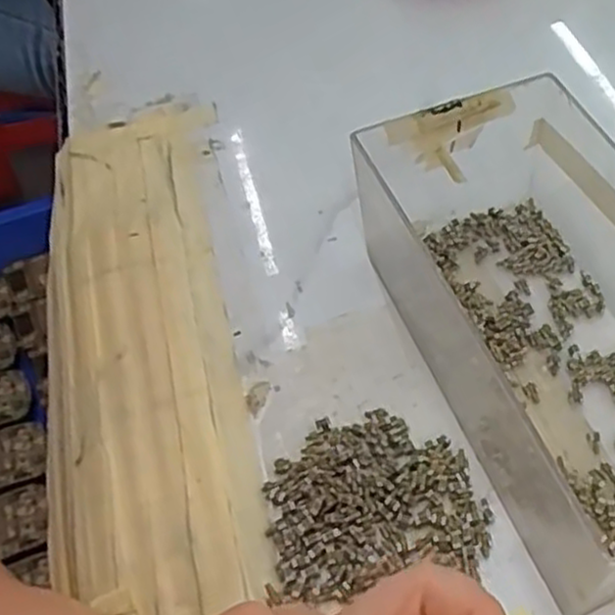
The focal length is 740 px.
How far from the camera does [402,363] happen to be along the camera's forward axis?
11.71 inches

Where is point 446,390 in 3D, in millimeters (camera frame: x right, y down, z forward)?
(54, 32, 283)

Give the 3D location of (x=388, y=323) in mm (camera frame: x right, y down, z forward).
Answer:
(35, 7, 310)

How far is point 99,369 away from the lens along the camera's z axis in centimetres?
31.2

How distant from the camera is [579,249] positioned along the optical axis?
31.5cm

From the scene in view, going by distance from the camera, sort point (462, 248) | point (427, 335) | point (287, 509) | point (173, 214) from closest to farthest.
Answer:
point (287, 509)
point (427, 335)
point (462, 248)
point (173, 214)

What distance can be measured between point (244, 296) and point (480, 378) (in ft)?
0.36

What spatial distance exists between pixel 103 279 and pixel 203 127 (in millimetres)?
106

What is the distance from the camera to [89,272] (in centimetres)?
34.3

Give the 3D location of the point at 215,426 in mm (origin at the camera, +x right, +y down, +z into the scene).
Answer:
(-33, 45, 291)

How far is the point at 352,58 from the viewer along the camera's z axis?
0.52 m

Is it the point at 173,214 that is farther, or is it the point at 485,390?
the point at 173,214

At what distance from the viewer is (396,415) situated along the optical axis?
28.5 centimetres

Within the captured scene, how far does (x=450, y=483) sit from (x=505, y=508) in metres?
0.02

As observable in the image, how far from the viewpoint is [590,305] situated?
29.9 cm

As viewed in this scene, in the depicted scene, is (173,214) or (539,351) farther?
(173,214)

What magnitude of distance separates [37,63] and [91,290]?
596 millimetres

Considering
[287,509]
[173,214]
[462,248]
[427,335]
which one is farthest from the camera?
[173,214]

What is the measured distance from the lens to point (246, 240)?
1.145ft

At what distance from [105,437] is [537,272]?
185 mm

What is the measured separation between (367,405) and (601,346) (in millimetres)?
98

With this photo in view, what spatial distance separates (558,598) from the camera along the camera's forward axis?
238 millimetres

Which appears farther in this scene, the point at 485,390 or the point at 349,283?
the point at 349,283
